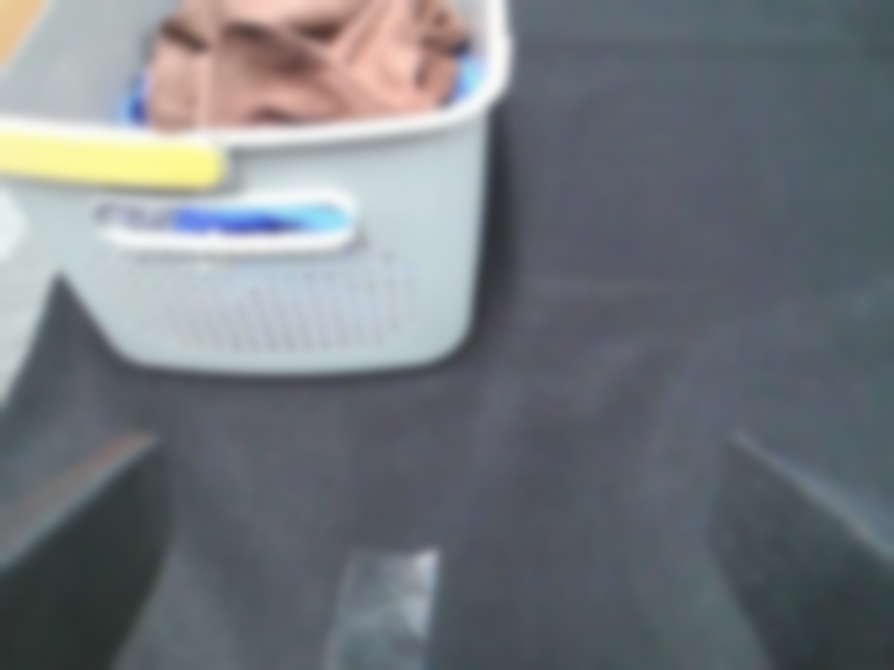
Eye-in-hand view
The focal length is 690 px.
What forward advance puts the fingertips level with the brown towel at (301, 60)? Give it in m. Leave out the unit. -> 0.375
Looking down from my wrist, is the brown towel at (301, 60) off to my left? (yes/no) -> Yes
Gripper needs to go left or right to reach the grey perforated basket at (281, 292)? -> left
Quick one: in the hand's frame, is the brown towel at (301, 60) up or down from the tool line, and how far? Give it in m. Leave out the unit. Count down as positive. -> -0.061
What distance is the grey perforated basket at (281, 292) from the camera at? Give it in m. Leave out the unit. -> 0.357
